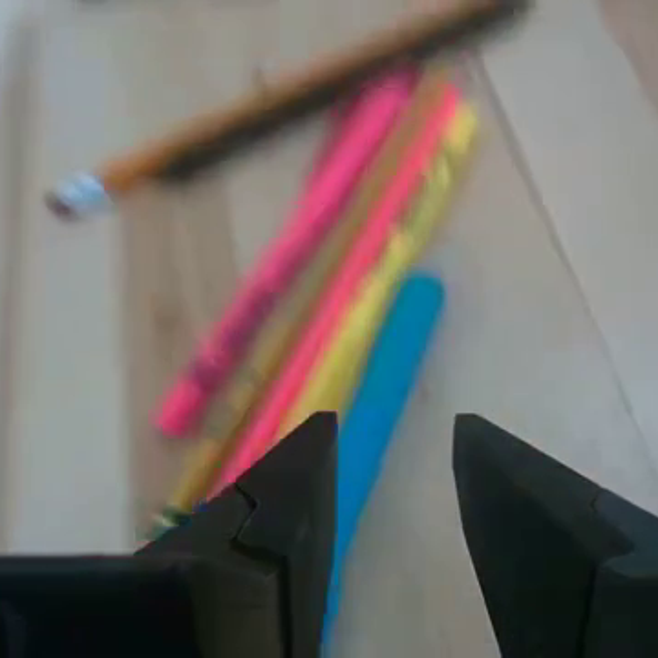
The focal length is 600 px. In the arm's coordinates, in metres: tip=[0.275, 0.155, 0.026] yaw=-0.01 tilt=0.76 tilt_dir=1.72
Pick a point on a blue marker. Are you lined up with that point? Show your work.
Blue marker: at (379, 406)
Spot straight below the gripper: (406, 473)
Offset right in the image: about -0.005 m
Offset up in the image: about 0.015 m
Image right, in the arm's axes = (cos(yaw), sin(yaw)) = (cos(-0.01), sin(-0.01)) = (1.000, -0.010)
Image up, in the arm's axes = (-sin(yaw), cos(yaw)) = (0.010, 1.000)
Move = offset right * image right + offset up * image up = -0.005 * (1.000, -0.010) + 0.015 * (0.010, 1.000) = (-0.005, 0.015) m
New position = tip + move = (0.275, 0.155) + (-0.005, 0.015) = (0.270, 0.170) m
Length of the move = sqrt((-0.005)^2 + 0.015^2) = 0.016 m
Lined up (within 0.02 m)? 0.016 < 0.02, so yes
